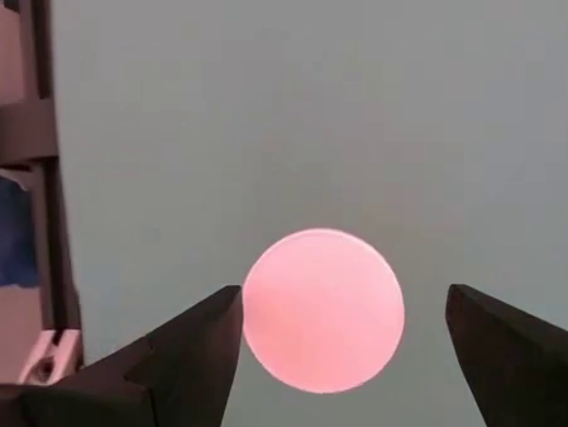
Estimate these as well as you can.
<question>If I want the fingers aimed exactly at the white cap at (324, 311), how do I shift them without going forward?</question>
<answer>Left by 0.5 centimetres / down by 0.1 centimetres.</answer>
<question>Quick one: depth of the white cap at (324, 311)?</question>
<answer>10.5 centimetres.</answer>
